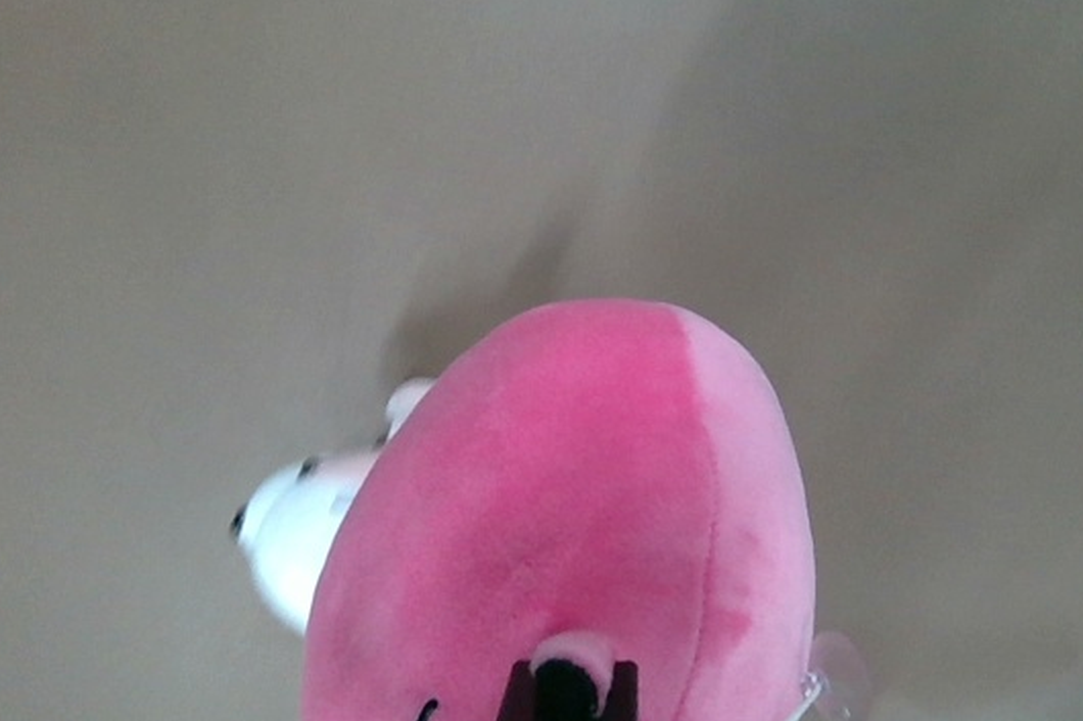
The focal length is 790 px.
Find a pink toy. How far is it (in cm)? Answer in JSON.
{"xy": [587, 503], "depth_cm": 17.2}
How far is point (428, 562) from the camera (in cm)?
17.4
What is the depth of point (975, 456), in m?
0.54
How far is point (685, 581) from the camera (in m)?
0.17
